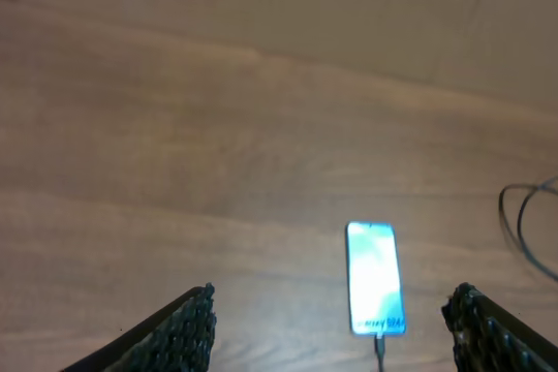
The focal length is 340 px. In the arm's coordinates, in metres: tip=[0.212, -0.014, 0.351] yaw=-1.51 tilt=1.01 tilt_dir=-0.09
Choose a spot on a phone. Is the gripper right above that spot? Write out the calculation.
Phone: pixel (374, 277)
Going straight down, the gripper lands at: (251, 365)
Gap right in the image ≈ 0.162 m
Gap up in the image ≈ 0.115 m
Image right, in the arm's axes = (cos(yaw), sin(yaw)) = (cos(-1.51), sin(-1.51)) = (0.061, -0.998)
Image up, in the arm's axes = (-sin(yaw), cos(yaw)) = (0.998, 0.061)
Move = gap right * image right + gap up * image up = 0.162 * (0.061, -0.998) + 0.115 * (0.998, 0.061) = (0.125, -0.155) m
Target = tip + move = (0.212, -0.014) + (0.125, -0.155) = (0.337, -0.169) m
Length of the move = sqrt(0.125^2 + (-0.155)^2) = 0.199 m
Lined up (within 0.02 m)? 0.199 >= 0.02, so no
